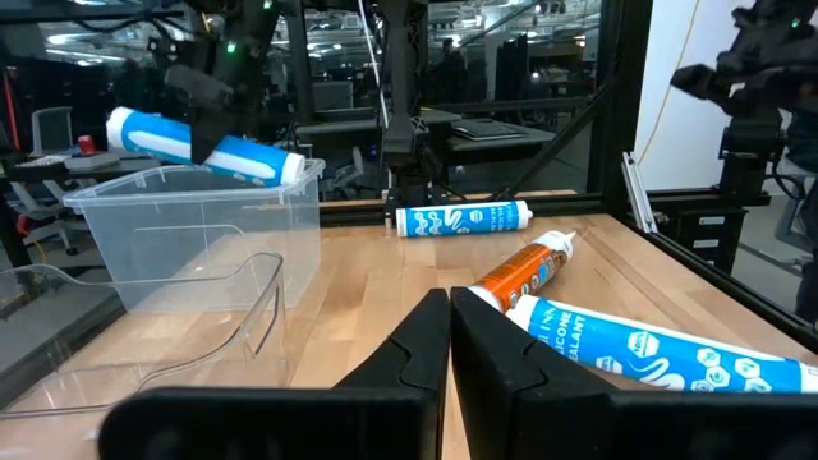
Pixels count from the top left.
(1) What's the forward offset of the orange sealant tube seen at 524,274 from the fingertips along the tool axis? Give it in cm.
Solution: 32.9 cm
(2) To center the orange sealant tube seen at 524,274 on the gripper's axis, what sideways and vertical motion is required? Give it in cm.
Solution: 11.5 cm to the right and 14.6 cm down
